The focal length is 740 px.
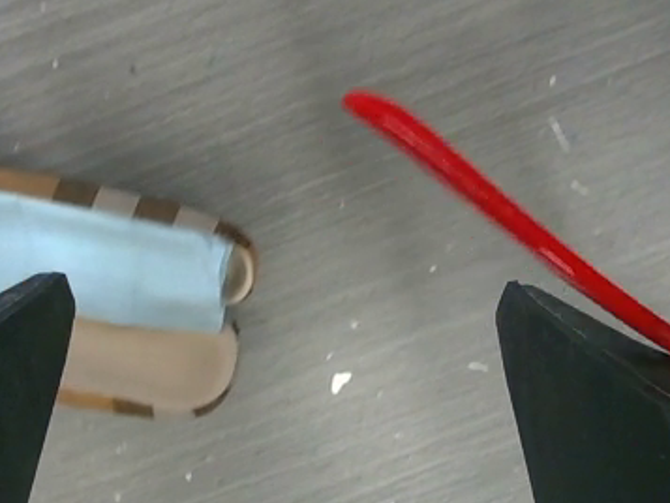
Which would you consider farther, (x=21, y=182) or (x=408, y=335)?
(x=408, y=335)

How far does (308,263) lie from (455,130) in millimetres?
92

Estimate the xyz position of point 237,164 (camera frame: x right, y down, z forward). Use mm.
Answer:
(-45, -40, 336)

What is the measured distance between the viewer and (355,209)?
13.42 inches

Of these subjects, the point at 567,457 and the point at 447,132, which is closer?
the point at 567,457

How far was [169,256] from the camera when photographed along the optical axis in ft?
0.975

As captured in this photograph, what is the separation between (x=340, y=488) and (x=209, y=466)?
6.2 cm

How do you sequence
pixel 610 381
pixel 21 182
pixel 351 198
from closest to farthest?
pixel 610 381 < pixel 21 182 < pixel 351 198

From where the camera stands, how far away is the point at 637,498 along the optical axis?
0.094 meters

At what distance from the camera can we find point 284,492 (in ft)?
1.139

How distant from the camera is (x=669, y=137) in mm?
348

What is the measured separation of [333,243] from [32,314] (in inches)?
8.75

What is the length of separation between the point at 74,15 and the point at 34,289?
0.779 feet

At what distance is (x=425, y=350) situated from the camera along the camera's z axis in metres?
0.347

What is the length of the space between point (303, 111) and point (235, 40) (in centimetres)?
4.5

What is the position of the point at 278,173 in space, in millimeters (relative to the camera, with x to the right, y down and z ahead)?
(-26, -36, 338)

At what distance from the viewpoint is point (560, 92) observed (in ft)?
1.126

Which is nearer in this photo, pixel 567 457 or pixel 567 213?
pixel 567 457

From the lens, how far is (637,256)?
35.0 cm

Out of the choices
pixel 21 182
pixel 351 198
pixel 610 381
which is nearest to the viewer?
pixel 610 381

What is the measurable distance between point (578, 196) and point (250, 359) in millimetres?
170

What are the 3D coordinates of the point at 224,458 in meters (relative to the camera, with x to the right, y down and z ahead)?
(-0.052, 0.096, 0.344)

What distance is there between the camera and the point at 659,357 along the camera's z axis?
0.105m
